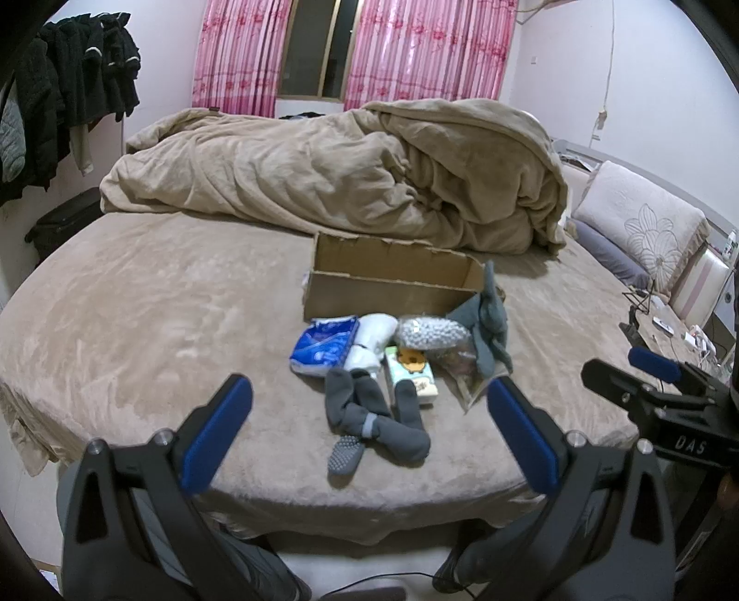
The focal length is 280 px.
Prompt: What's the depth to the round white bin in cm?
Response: Not in this picture.

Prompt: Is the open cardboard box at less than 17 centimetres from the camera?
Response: No.

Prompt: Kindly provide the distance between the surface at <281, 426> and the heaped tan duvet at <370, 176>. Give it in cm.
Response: 44.0

